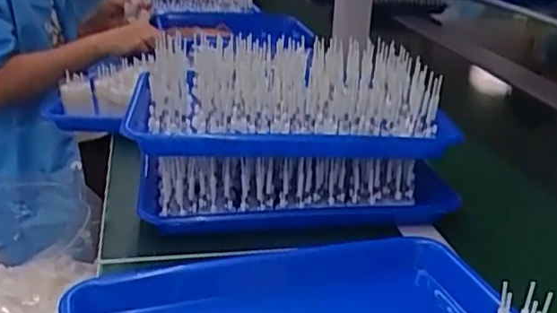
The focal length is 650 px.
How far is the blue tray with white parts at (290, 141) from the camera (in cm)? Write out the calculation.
Edges: (130, 100), (460, 141)
Physical size: about 36.0 cm
Size in pixels = sqrt((460 - 130)^2 + (141 - 100)^2) = 333 px
Depth = focal length * physical size / size in pixels = 650 * 36.0 / 333 = 70.3 cm
